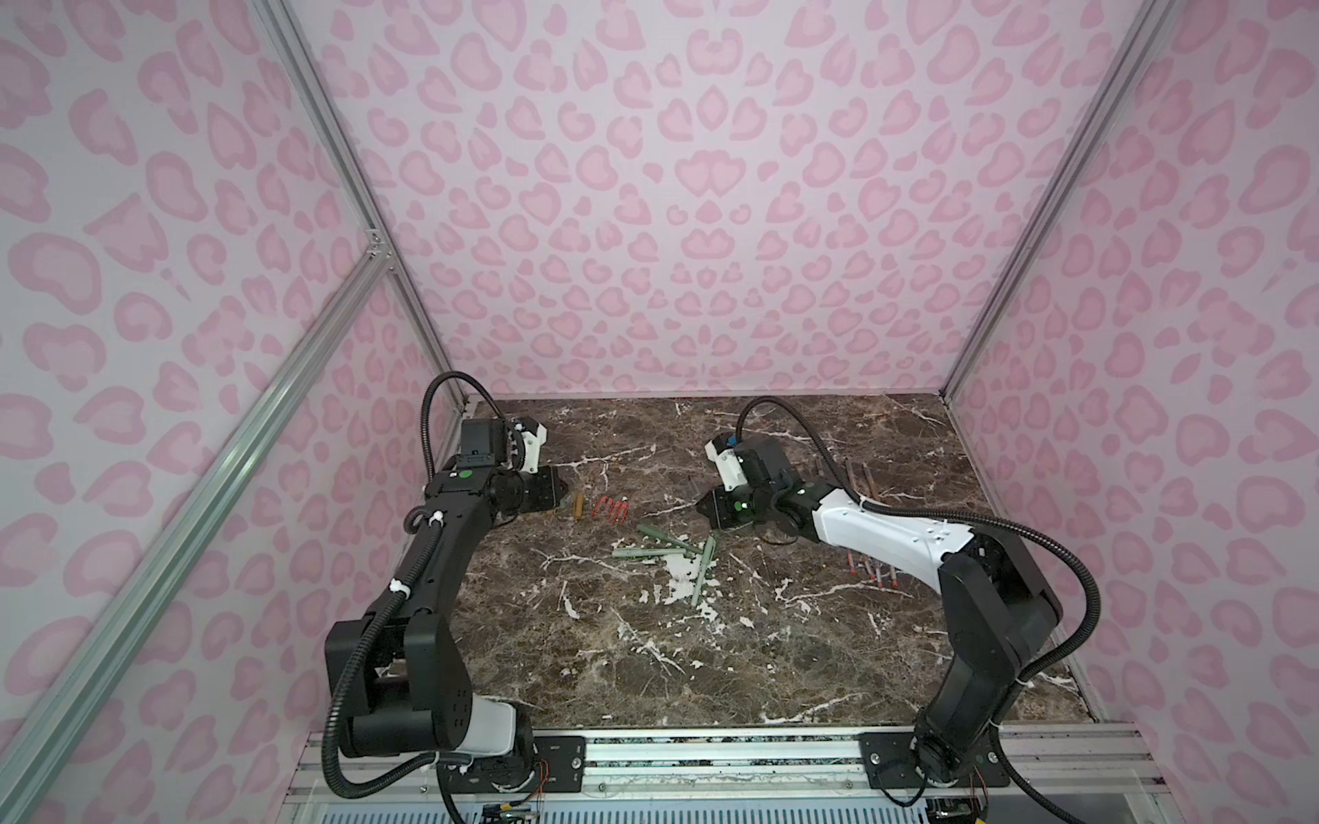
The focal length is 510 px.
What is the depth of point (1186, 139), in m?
0.692
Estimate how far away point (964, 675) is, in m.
0.549
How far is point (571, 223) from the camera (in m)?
0.951
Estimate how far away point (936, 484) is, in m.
1.065
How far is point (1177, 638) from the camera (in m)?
0.722
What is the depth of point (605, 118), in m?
0.830
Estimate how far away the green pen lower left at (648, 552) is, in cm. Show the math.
Opposite edges: (612, 552), (685, 552)
Actual span ≈ 13.7 cm
Apparent span = 685 - 612 = 73 px
Distance from the camera = focal length × actual span / apparent span = 510 × 13.7 / 73 = 95.7 cm
